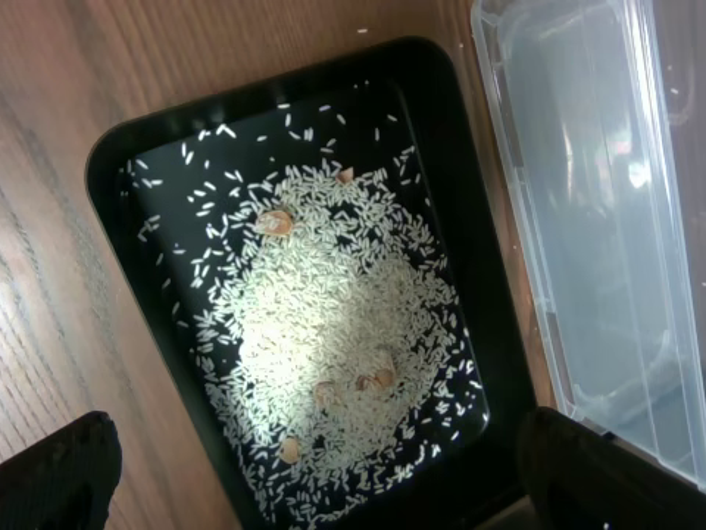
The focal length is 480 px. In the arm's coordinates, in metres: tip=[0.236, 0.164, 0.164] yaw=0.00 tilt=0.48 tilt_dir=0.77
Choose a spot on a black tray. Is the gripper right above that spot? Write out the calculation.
Black tray: pixel (456, 490)
Where the gripper would land: (201, 288)
Gap right in the image: about 0.165 m
Gap up in the image: about -0.145 m
Image right, in the arm's axes = (cos(yaw), sin(yaw)) = (cos(0.00), sin(0.00)) = (1.000, 0.000)
Image up, in the arm's axes = (-sin(yaw), cos(yaw)) = (0.000, 1.000)
Move = gap right * image right + gap up * image up = 0.165 * (1.000, 0.000) + (-0.145) * (0.000, 1.000) = (0.165, -0.145) m
Goal = tip + move = (0.236, 0.164) + (0.165, -0.145) = (0.401, 0.019) m
Length of the move = sqrt(0.165^2 + (-0.145)^2) = 0.220 m
Lined up (within 0.02 m)? 0.220 >= 0.02, so no
